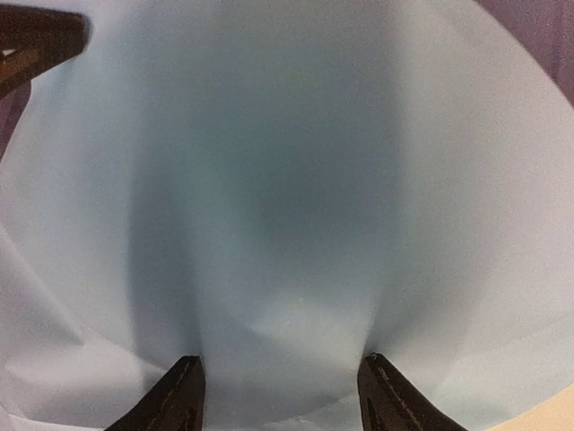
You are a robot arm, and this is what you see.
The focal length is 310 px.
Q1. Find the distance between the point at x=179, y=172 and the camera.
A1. Close to 82 millimetres.

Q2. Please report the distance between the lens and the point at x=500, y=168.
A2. 80 millimetres from the camera.

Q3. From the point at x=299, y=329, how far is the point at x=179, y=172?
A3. Roughly 59 millimetres in a straight line.

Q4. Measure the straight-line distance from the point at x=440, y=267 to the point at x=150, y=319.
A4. Roughly 95 millimetres.

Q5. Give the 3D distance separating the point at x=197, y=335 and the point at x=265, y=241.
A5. About 39 millimetres, straight-line.

